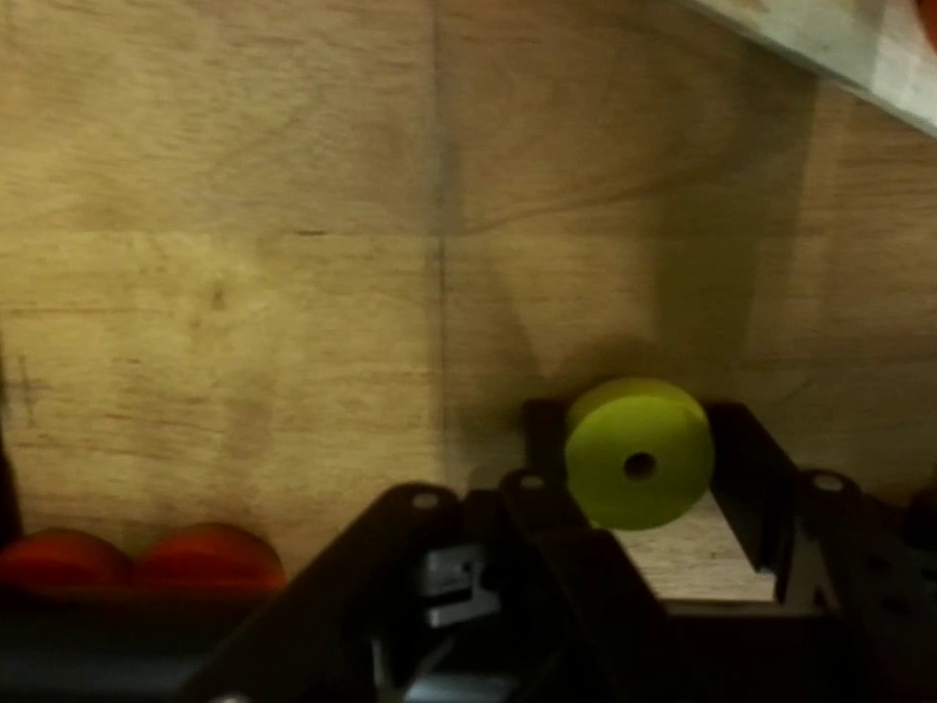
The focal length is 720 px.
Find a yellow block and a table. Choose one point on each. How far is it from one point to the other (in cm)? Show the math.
Yellow block: pixel (641, 439), depth ≈ 15.7 cm
Table: pixel (271, 322), depth ≈ 16.0 cm
Difference in the image plane ≈ 8.6 cm
Depth difference = 16.0 - 15.7 = 0.3 cm
Total distance = √(difference in the image plane² + depth difference²) = √(8.6² + 0.3²) = 8.6 cm
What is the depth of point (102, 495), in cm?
17.7
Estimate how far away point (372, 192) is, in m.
0.15
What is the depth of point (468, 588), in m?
0.12
